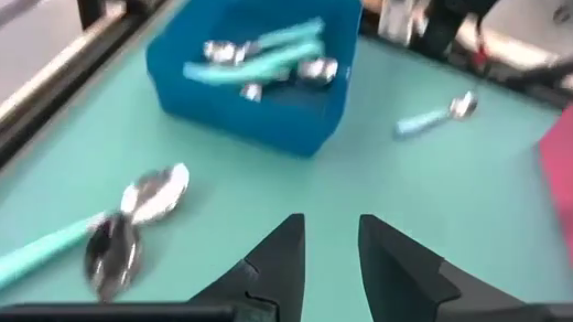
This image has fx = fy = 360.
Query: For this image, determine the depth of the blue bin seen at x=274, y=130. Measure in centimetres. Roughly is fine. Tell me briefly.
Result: Estimated at 34 centimetres.
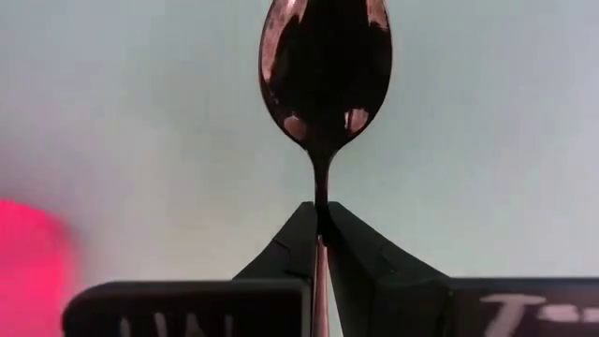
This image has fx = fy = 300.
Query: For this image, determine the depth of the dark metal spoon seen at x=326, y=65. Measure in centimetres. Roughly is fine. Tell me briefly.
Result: Estimated at 9 centimetres.
